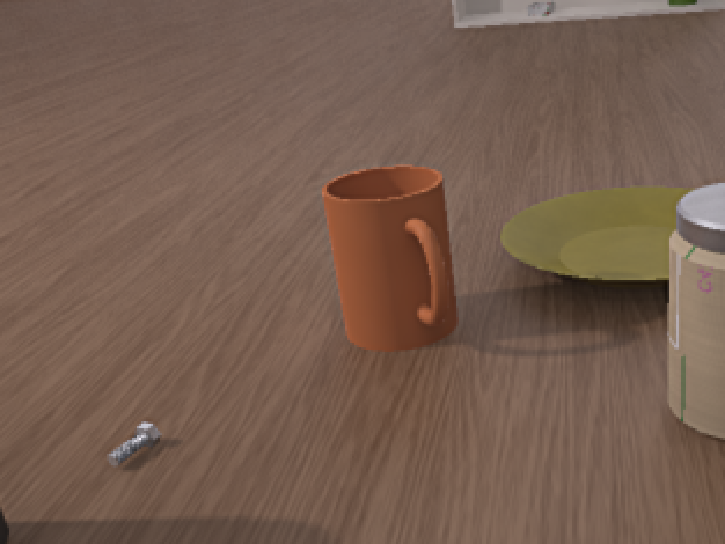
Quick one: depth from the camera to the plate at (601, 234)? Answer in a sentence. The plate at (601, 234) is at a depth of 72.0 cm.
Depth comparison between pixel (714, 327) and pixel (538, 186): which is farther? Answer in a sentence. Between pixel (538, 186) and pixel (714, 327), the one that lies farther from the camera is pixel (538, 186).
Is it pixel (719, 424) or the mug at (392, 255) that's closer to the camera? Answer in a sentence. Checking pixel (719, 424) against the mug at (392, 255), the one with less depth is pixel (719, 424).
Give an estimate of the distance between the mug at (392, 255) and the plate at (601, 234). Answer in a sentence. Going straight from the mug at (392, 255) to the plate at (601, 234) covers 24.4 cm.
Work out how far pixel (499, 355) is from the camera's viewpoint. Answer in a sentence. The estimated depth of pixel (499, 355) from the camera is 55.5 cm.
